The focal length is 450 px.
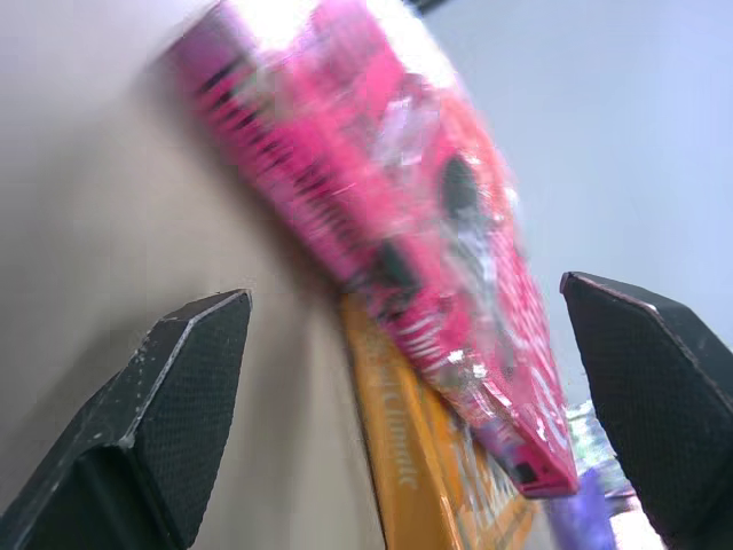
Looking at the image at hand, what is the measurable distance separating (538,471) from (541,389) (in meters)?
0.037

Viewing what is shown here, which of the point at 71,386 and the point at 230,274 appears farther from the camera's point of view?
the point at 230,274

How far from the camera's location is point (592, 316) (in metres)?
0.089

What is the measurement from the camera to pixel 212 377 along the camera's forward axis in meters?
0.078

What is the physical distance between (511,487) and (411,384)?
0.326 ft

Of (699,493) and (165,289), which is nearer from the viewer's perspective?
(699,493)

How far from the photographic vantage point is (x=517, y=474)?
19.8 cm

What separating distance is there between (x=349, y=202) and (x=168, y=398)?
0.236ft

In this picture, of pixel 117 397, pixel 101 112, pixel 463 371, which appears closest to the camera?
pixel 117 397

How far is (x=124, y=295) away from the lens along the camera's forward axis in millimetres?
93

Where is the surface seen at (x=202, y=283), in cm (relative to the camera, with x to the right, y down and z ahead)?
(-4.0, 0.2, 11.0)

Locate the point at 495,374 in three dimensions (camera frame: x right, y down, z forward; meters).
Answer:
(0.049, 0.037, 0.171)

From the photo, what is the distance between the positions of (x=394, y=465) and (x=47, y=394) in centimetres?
10.3

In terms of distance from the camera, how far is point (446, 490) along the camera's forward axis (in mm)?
141

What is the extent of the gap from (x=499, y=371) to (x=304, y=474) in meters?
0.089

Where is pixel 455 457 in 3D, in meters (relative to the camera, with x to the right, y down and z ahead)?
(0.032, 0.065, 0.160)

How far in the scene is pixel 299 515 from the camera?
0.368 feet

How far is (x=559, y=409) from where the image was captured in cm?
22.5

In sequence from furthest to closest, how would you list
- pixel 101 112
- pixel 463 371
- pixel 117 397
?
pixel 463 371 > pixel 101 112 > pixel 117 397

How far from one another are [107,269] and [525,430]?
15.9 centimetres

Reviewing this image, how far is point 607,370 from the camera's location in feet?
0.272

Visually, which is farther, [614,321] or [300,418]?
[300,418]

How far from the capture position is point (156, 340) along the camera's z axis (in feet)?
0.225
